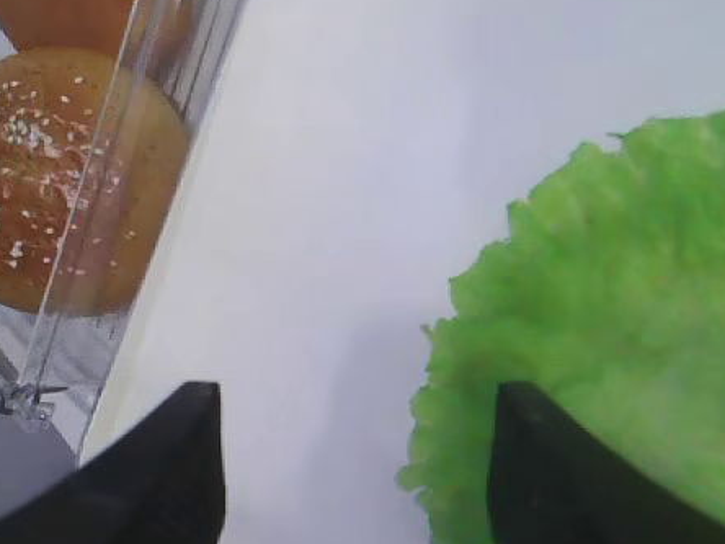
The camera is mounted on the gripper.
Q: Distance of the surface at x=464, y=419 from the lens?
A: 17.2 cm
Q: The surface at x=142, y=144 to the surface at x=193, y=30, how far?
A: 5.7 cm
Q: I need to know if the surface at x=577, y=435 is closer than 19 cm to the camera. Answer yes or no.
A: yes
